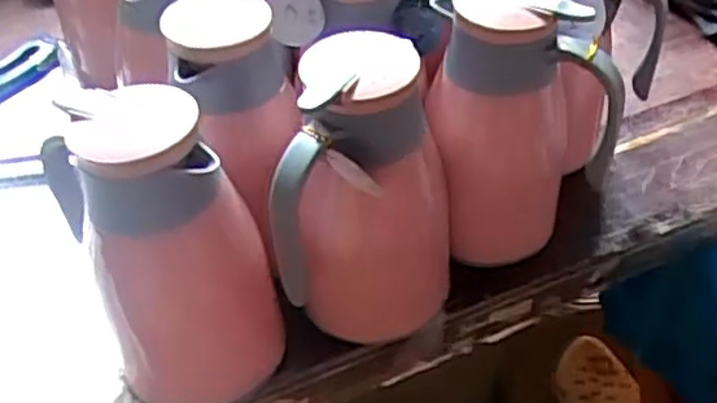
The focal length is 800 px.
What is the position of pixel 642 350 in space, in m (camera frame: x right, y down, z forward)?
(0.345, 0.181, 0.963)

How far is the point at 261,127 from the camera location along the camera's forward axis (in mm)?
682

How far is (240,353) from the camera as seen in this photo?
0.640 metres

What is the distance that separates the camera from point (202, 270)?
1.930ft

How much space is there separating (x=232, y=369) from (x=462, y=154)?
0.915 ft

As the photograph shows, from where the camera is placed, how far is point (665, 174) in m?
0.865

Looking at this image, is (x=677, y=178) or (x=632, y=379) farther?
(x=632, y=379)

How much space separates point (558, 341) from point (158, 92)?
0.945 metres

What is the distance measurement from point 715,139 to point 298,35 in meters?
0.496

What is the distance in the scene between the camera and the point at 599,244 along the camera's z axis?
0.788 metres

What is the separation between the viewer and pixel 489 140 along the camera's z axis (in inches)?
27.99

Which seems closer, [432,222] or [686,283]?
[432,222]

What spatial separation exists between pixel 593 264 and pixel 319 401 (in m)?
0.295

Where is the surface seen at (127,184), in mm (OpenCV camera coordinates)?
(-153, -11, 530)

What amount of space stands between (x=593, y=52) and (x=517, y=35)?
80 millimetres

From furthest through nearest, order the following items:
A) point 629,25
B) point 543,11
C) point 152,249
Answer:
point 629,25 > point 543,11 > point 152,249

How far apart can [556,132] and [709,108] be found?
0.316 meters

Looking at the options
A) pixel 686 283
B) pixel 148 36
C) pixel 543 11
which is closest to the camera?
pixel 543 11

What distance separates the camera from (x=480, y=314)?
74.7 cm

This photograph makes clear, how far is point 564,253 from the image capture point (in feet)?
2.552

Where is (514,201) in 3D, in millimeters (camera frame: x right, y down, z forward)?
(153, 0, 781)

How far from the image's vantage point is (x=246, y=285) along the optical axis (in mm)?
614

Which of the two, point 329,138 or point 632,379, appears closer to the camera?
point 329,138
